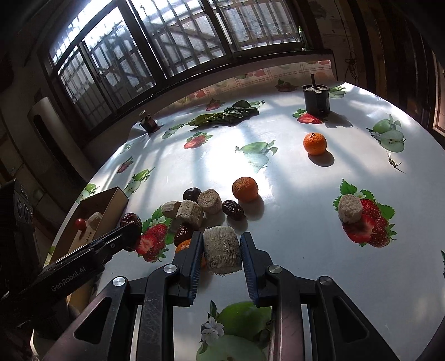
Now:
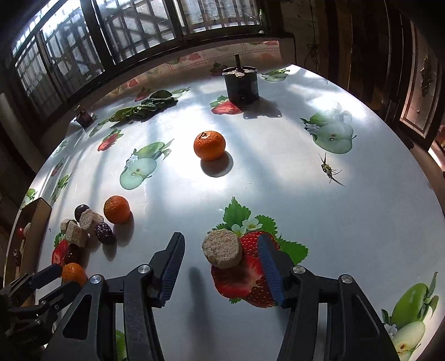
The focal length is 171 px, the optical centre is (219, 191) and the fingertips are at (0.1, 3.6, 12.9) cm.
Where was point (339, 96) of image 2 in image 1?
[390, 110]
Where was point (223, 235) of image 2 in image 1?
[350, 198]
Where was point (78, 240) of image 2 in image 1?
[197, 217]
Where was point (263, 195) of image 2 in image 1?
[360, 178]
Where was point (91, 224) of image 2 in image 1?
[215, 202]
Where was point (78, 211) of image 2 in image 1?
[190, 193]
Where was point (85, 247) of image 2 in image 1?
[200, 226]
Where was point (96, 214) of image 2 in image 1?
[218, 194]
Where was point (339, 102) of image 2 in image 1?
[390, 114]
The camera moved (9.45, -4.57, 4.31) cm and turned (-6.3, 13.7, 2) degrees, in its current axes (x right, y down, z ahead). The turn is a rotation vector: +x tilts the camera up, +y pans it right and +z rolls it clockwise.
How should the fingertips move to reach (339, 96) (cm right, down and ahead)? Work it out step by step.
Same point in image 1: (390, 110)
Lens distortion: too large to triangulate
Estimated depth ≈ 18.4 cm
Right of the camera ≈ 18.5 cm
Down from the camera ≈ -14.7 cm
From the fingertips = (right, down, depth) - fingertips = (18.5, -14.7, 18.4) - (0.1, 3.6, 12.9) = (18.4, -18.3, 5.5) cm
Between the fingers? no
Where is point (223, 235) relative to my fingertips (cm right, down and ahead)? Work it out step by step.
Same point in image 1: (350, 198)
Lens distortion: too large to triangulate
Estimated depth ≈ 12.0 cm
Right of the camera = (x - centre x) * depth / focal length = (223 - 219) * 12.0 / 171 = 0.3 cm
Down from the camera = (y - centre y) * depth / focal length = (235 - 191) * 12.0 / 171 = 3.1 cm
From the fingertips = (right, down, depth) - fingertips = (0.3, 3.1, 12.0) - (0.1, 3.6, 12.9) = (0.2, -0.5, -0.9) cm
Between the fingers? yes
